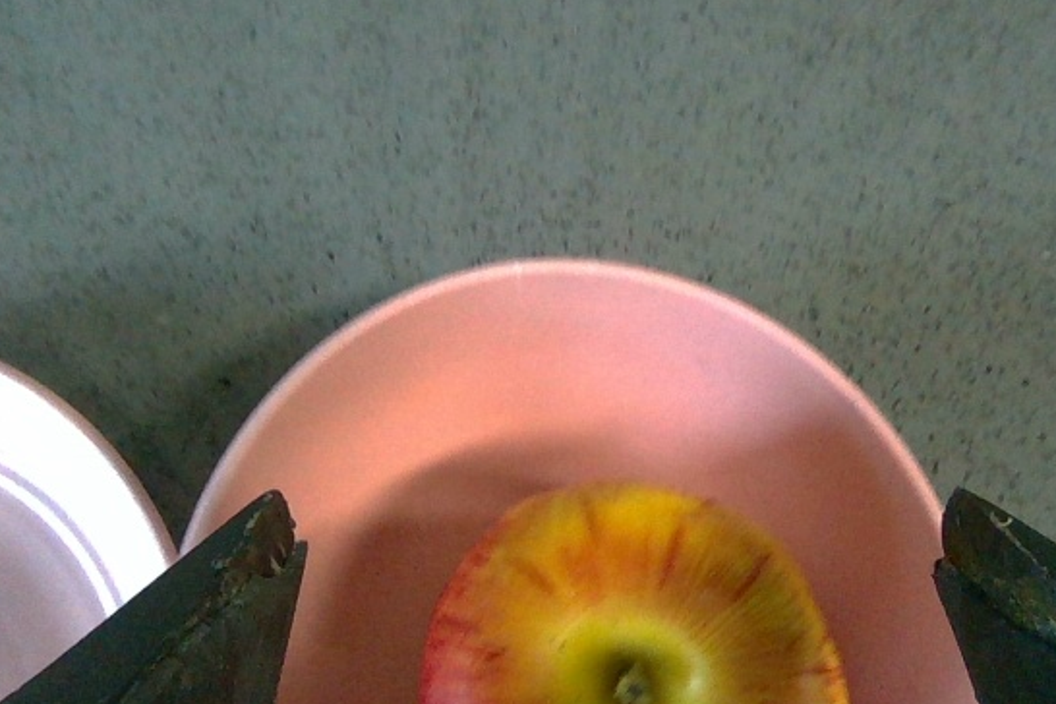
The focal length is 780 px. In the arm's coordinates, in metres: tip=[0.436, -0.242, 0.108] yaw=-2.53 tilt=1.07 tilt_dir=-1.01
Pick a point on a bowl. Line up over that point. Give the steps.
Bowl: pixel (556, 351)
Spot straight below the gripper: (576, 547)
Offset right in the image ≈ 0.000 m
Offset up in the image ≈ 0.047 m
Image right, in the arm's axes = (cos(yaw), sin(yaw)) = (cos(-2.53), sin(-2.53)) = (-0.819, -0.574)
Image up, in the arm's axes = (-sin(yaw), cos(yaw)) = (0.574, -0.819)
Move = offset right × image right + offset up × image up = 0.000 × (-0.819, -0.574) + 0.047 × (0.574, -0.819) = (0.027, -0.038) m
New position = tip + move = (0.436, -0.242) + (0.027, -0.038) = (0.463, -0.280) m
Length of the move = √(0.027² + (-0.038)²) = 0.047 m
Lined up already (within 0.02 m)? 0.047 ≥ 0.02, so no
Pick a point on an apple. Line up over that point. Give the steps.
Apple: pixel (637, 666)
Spot straight below the gripper: (576, 547)
Offset right in the image ≈ 0.009 m
Offset up in the image ≈ -0.017 m
Image right, in the arm's axes = (cos(yaw), sin(yaw)) = (cos(-2.53), sin(-2.53)) = (-0.819, -0.574)
Image up, in the arm's axes = (-sin(yaw), cos(yaw)) = (0.574, -0.819)
Move = offset right × image right + offset up × image up = 0.009 × (-0.819, -0.574) + (-0.017) × (0.574, -0.819) = (-0.017, 0.009) m
New position = tip + move = (0.436, -0.242) + (-0.017, 0.009) = (0.419, -0.233) m
Length of the move = √((-0.017)² + 0.009²) = 0.019 m
Lined up already (within 0.02 m)? 0.019 < 0.02, so yes
